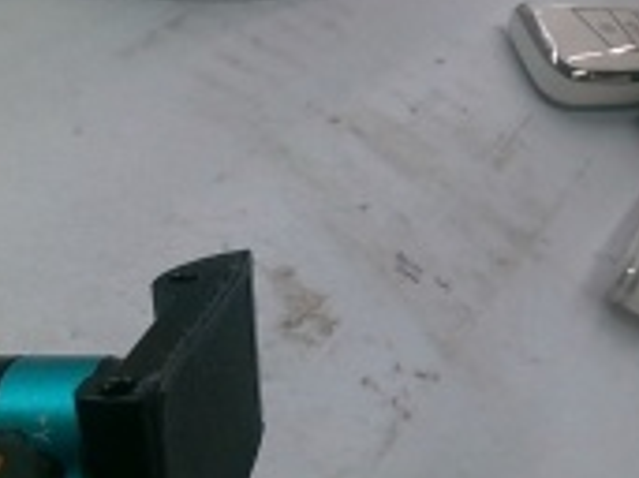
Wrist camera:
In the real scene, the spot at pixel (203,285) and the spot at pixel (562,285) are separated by 0.13 meters, point to point.
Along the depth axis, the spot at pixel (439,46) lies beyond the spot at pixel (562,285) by 0.05 meters.
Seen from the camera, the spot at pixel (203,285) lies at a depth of 0.10 meters.
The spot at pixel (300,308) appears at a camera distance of 0.19 meters.
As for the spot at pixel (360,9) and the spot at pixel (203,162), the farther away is the spot at pixel (360,9).
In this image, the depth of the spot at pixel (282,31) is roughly 0.25 meters.
